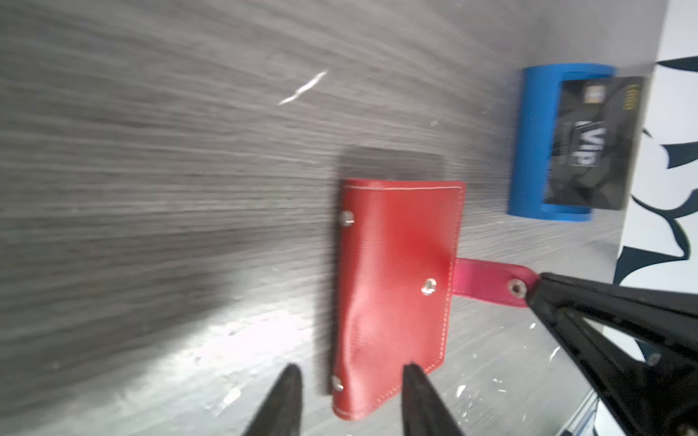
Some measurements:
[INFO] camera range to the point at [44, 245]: 3.0 inches.
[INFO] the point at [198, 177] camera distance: 3.8 inches.
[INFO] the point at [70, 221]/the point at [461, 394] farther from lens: The point at [461, 394].
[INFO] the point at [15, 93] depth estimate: 2.7 inches.
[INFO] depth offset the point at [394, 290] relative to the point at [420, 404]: 2.9 inches.
